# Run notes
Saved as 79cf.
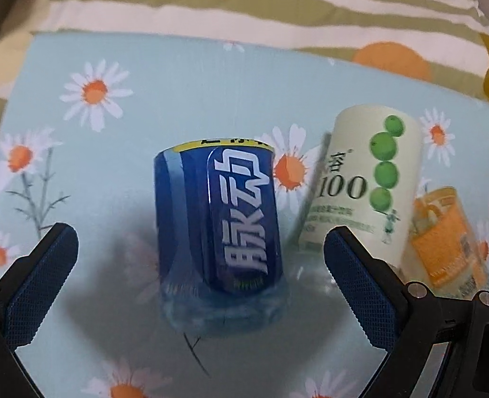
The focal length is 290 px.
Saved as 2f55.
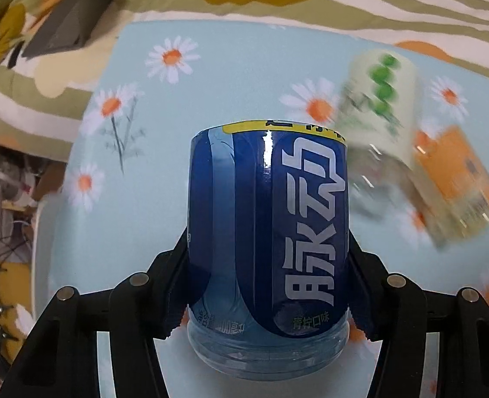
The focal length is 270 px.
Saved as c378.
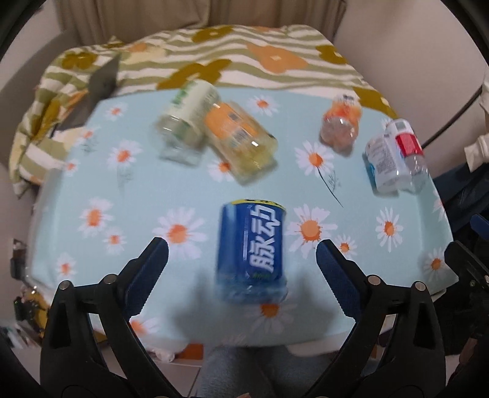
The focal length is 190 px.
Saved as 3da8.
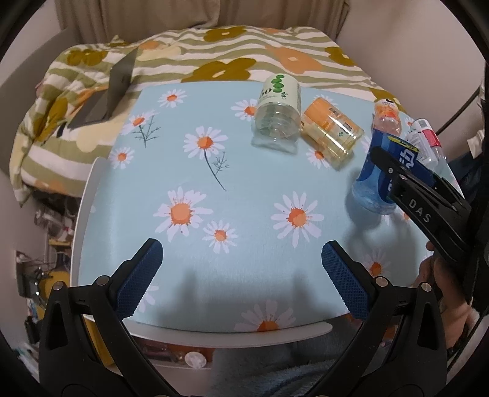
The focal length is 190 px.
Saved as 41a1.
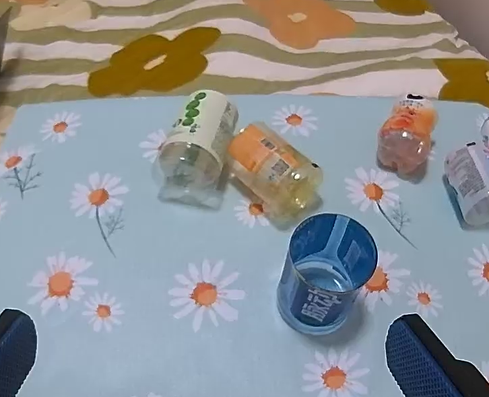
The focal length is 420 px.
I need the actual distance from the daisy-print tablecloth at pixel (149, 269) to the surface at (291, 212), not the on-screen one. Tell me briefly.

Around 143 millimeters.

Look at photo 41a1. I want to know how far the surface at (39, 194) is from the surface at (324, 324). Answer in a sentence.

That's roughly 317 millimeters.

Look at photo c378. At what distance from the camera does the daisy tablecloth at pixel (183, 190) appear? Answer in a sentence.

It's about 226 millimeters away.

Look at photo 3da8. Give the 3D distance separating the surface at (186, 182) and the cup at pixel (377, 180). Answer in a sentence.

My estimate is 218 millimeters.

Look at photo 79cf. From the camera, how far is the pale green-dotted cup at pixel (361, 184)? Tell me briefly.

Around 139 millimeters.

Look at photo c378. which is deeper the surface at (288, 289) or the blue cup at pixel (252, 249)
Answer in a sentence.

That would be the surface at (288, 289).

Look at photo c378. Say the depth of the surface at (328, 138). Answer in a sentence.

I'd say 256 millimeters.

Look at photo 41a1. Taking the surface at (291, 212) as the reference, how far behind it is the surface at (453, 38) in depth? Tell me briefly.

About 535 millimeters further away.

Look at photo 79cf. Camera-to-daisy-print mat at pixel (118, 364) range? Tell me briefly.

Depth: 158 millimeters.

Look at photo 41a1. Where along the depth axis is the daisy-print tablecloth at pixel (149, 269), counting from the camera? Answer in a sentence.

The daisy-print tablecloth at pixel (149, 269) sits about 364 millimeters away.

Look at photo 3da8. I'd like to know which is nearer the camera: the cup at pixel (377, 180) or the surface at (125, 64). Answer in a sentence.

I'd say the cup at pixel (377, 180).

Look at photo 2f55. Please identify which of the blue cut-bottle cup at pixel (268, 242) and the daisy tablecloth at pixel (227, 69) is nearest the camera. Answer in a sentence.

I'd say the blue cut-bottle cup.

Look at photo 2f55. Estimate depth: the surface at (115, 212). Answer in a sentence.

That's 201 millimeters.

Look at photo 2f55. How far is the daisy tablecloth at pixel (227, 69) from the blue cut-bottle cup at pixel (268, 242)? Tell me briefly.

~189 millimeters

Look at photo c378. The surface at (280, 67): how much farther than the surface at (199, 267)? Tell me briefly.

Roughly 502 millimeters.

